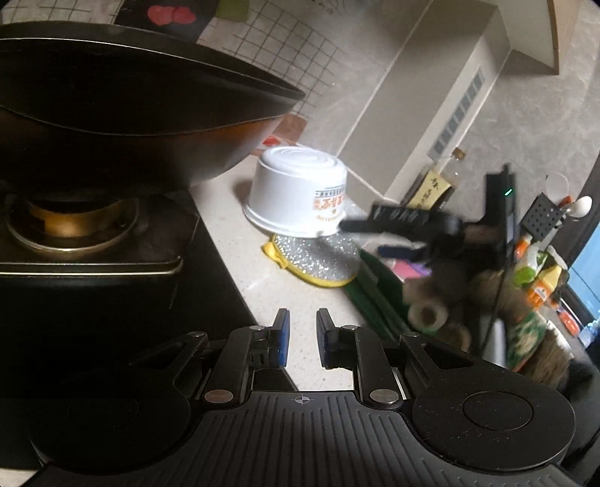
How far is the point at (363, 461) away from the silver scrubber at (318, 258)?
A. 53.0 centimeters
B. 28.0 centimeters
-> B
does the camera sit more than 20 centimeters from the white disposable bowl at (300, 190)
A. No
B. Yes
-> B
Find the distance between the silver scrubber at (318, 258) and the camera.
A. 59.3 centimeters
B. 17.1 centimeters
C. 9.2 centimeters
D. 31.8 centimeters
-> D
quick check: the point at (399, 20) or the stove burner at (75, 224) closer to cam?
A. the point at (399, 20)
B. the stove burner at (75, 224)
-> B
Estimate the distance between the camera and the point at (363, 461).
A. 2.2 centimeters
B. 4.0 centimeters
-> B
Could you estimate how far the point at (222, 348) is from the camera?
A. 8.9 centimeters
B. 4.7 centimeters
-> A
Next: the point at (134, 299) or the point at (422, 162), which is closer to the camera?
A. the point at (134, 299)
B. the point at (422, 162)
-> A
